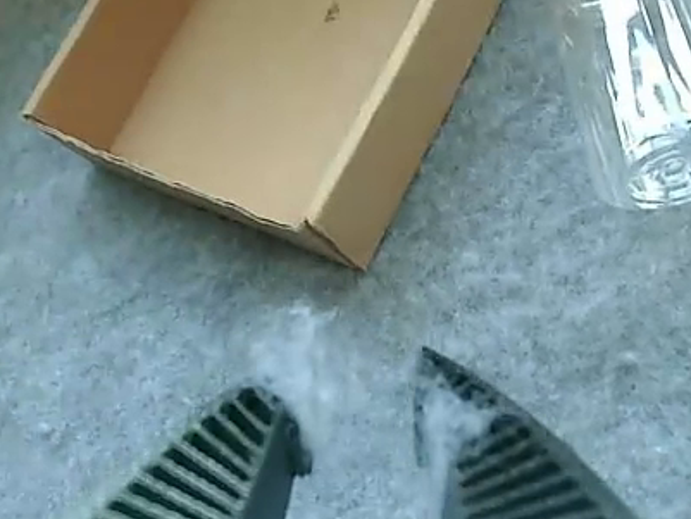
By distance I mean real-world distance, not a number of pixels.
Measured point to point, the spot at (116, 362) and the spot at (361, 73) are 135 millimetres apart.
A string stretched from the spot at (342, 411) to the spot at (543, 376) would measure 61 millimetres.
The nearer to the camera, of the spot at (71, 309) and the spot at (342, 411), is the spot at (342, 411).
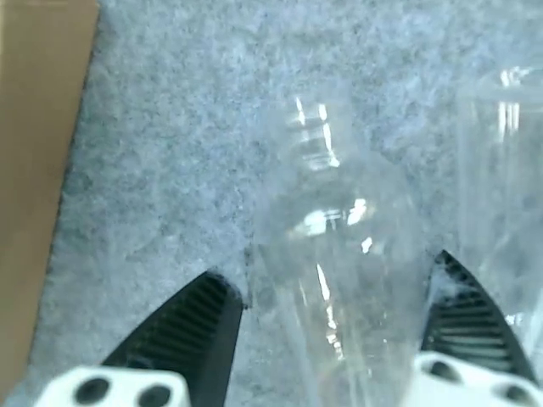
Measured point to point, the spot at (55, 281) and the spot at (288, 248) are 86 millimetres apart.
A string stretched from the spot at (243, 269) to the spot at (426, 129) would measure 74 millimetres.
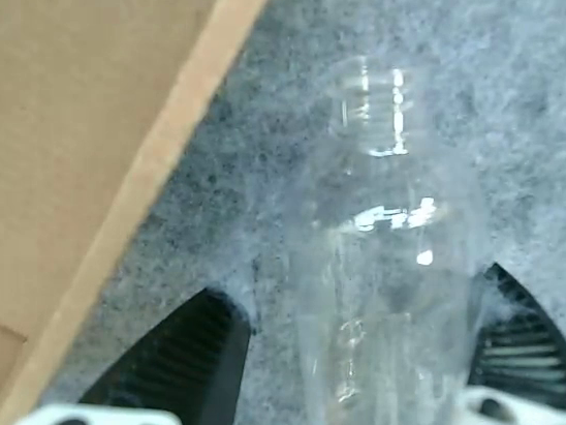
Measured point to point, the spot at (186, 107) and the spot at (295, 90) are 44 millimetres apart.
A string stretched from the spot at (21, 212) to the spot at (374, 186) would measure 93 millimetres.
